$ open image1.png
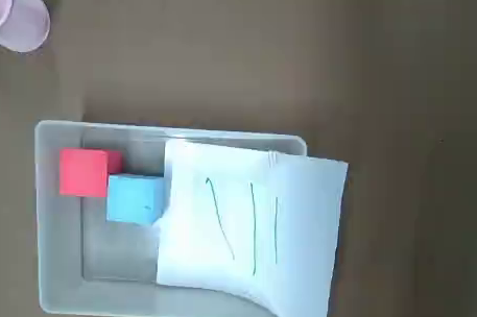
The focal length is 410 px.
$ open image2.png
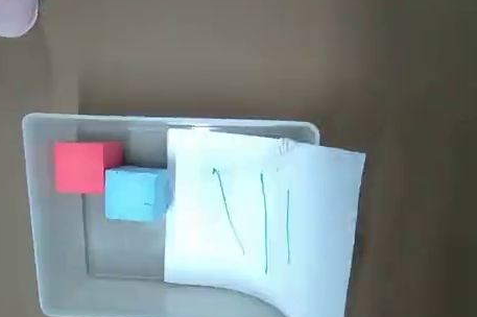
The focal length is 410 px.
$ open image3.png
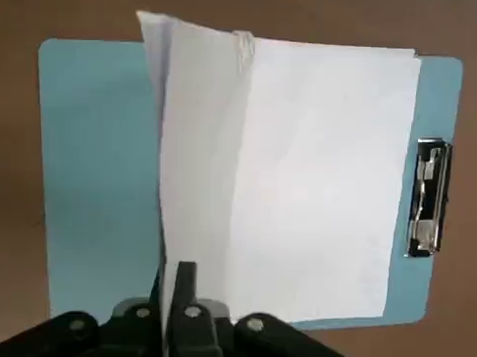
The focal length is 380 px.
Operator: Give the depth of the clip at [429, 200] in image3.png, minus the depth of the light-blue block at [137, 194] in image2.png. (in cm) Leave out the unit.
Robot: -18.6
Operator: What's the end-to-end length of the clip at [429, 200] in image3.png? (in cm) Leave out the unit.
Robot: 9.9
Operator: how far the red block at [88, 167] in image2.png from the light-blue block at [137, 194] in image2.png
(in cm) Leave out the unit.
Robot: 6.5
